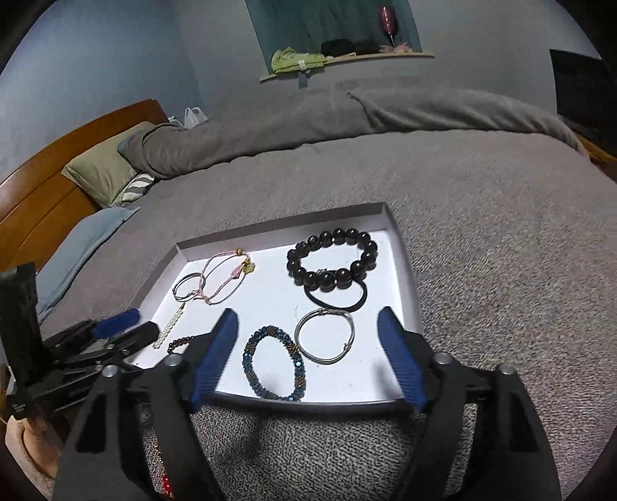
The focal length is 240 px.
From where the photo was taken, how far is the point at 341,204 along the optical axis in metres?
0.324

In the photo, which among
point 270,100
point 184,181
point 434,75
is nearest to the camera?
point 184,181

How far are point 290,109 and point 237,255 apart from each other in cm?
64.1

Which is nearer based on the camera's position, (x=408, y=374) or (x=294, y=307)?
(x=408, y=374)

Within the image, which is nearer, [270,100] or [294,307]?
[294,307]

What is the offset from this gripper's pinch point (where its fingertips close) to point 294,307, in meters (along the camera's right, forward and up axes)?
(-0.011, 0.074, -0.011)

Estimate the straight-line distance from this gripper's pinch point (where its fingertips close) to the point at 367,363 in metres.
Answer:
0.059

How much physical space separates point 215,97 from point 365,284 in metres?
2.508

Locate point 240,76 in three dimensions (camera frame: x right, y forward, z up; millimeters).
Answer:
(-621, 1739, 1679)

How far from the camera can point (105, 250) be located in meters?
0.513

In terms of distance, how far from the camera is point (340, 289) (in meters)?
0.203

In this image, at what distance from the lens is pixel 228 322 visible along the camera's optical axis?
0.333 ft

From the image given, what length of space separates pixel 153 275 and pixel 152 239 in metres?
0.222

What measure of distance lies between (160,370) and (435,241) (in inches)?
9.40

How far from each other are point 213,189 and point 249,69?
1947 mm

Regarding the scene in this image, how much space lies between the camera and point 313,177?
429 millimetres

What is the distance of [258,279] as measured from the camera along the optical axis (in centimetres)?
24.8

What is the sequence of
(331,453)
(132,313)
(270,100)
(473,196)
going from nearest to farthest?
(331,453) → (132,313) → (473,196) → (270,100)

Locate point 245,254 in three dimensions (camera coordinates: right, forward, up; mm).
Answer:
(-75, 288, -2)

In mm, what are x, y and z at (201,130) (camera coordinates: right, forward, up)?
(-507, 966, 594)

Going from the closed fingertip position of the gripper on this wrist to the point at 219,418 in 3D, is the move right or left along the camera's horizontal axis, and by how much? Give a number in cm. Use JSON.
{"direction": "left", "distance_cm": 6.3}

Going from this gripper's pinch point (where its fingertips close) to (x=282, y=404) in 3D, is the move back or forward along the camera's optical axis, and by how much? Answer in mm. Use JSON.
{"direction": "back", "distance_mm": 20}

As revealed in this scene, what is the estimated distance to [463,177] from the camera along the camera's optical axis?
29.3 centimetres

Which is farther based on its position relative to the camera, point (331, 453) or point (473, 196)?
point (473, 196)

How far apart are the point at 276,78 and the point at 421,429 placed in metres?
2.387

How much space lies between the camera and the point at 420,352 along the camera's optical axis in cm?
7.6

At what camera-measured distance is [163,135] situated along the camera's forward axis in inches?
36.14
